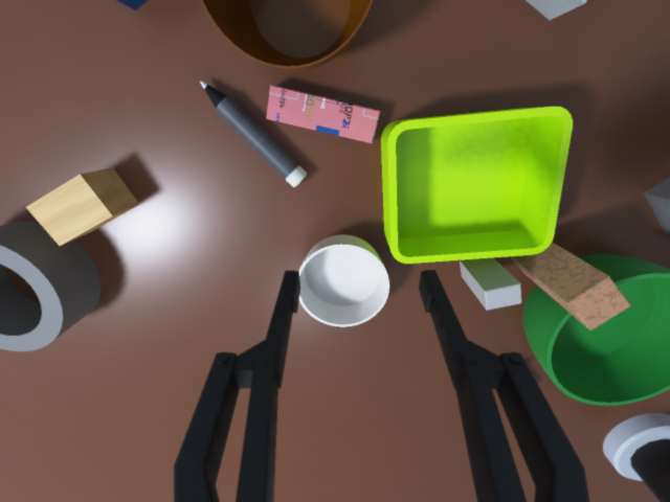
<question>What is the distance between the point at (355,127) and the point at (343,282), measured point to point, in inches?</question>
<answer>Approximately 5.6 in</answer>
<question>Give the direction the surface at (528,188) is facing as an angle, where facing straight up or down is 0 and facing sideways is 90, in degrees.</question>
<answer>Approximately 89°</answer>
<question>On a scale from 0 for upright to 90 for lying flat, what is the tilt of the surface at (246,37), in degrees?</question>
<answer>Approximately 16°</answer>
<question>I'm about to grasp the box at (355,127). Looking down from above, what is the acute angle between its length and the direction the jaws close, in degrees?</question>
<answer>Approximately 13°</answer>
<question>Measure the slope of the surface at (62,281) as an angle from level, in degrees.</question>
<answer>Approximately 90°</answer>
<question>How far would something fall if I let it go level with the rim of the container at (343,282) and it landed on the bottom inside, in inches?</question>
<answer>Approximately 1.1 in</answer>
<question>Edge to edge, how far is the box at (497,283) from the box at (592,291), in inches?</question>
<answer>Approximately 0.6 in</answer>
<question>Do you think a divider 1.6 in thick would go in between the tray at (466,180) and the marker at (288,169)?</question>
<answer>Yes</answer>
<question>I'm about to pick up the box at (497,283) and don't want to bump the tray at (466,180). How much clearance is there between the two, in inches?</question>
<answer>Approximately 0.6 in</answer>
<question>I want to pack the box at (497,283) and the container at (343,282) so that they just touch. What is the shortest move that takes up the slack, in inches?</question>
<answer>Approximately 2.7 in</answer>
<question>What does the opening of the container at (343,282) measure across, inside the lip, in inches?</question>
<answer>Approximately 3.0 in</answer>
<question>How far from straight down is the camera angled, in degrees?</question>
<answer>Approximately 22°</answer>
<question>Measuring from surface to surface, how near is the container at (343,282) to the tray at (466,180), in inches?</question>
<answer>Approximately 0.5 in</answer>
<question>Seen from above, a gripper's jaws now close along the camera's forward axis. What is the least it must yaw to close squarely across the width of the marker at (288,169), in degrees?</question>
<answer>Approximately 46°</answer>
